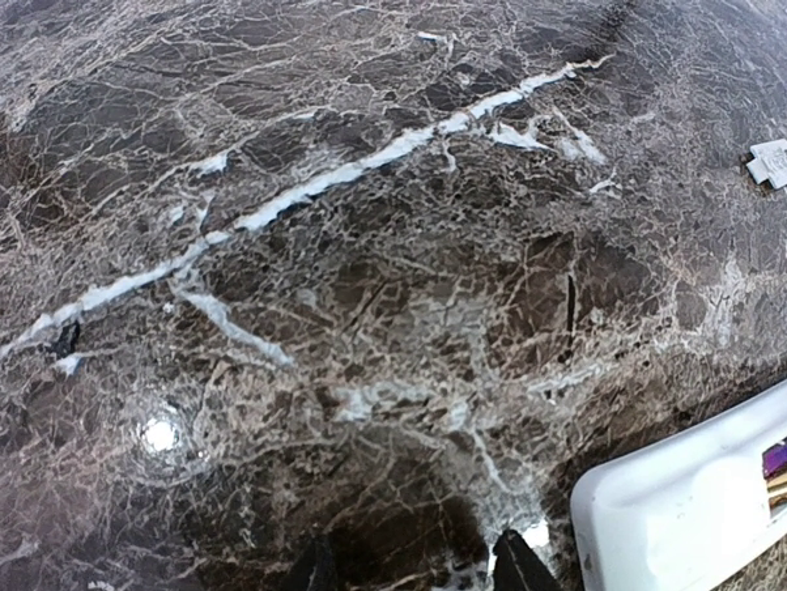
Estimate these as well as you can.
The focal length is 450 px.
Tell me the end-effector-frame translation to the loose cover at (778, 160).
Right 7.4 in; up 3.7 in; forward 4.8 in
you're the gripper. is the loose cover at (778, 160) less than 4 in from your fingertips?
No
